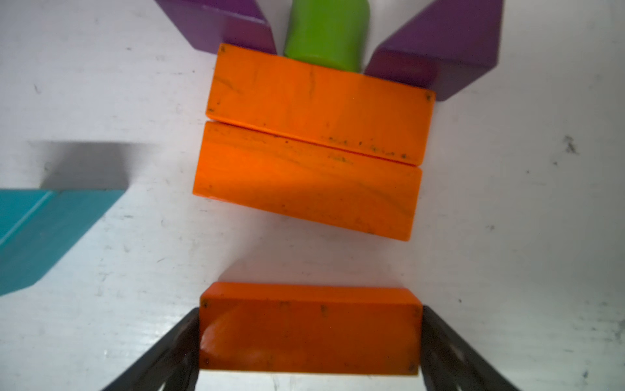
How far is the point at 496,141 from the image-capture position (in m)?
0.103

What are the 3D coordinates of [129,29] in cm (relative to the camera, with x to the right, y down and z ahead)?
(-8.4, -7.1, 10.1)

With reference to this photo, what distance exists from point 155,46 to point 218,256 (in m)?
0.095

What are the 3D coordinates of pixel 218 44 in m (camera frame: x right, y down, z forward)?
(-0.038, -0.058, 0.092)

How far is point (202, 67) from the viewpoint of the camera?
0.101m

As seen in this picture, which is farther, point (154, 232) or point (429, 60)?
point (154, 232)

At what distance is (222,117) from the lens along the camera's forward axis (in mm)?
88

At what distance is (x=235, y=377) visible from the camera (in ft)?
0.334

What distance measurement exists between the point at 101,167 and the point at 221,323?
86 mm

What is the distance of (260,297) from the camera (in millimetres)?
88

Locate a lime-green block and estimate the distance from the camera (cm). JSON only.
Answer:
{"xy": [326, 33], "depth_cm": 8.7}

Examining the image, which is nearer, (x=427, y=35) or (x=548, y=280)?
(x=427, y=35)

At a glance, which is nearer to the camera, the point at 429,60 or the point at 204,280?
the point at 429,60

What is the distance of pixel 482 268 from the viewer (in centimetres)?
10.3

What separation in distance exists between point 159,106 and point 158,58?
0.80 inches

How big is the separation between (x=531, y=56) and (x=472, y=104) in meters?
0.035

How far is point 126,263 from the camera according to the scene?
0.101 metres

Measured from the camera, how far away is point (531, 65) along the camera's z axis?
0.338ft
